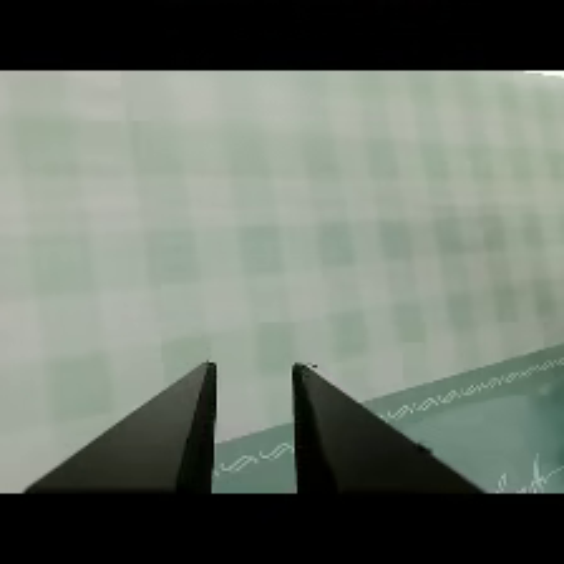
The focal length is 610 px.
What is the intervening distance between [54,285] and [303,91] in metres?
0.28

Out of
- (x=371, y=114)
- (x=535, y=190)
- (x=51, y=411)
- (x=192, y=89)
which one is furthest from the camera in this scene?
(x=535, y=190)

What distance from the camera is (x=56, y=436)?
368mm

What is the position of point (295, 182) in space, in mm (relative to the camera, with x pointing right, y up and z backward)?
(28, 91, -503)

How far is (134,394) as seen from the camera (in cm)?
40.0

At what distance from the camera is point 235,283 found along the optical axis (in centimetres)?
45.7

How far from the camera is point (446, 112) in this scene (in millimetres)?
633

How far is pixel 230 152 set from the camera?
47.1cm

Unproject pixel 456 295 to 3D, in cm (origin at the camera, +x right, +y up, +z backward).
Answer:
(19.4, -0.4, -60.2)

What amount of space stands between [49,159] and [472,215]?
43.2 cm

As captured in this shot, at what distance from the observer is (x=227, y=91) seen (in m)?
0.48

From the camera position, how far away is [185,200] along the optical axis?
17.40 inches

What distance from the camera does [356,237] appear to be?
0.54 m

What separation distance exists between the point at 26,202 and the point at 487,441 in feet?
1.56

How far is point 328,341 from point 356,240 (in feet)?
0.32

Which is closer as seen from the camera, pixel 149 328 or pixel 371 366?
pixel 149 328

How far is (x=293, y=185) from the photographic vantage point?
0.50m

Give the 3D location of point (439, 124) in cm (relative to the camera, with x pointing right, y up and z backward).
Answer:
(18.2, 17.2, -62.3)

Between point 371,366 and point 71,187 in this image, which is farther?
point 371,366

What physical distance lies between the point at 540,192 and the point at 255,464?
0.49m

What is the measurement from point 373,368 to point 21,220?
12.19 inches

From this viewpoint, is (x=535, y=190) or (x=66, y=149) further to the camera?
(x=535, y=190)

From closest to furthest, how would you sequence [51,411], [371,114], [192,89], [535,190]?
[51,411] → [192,89] → [371,114] → [535,190]
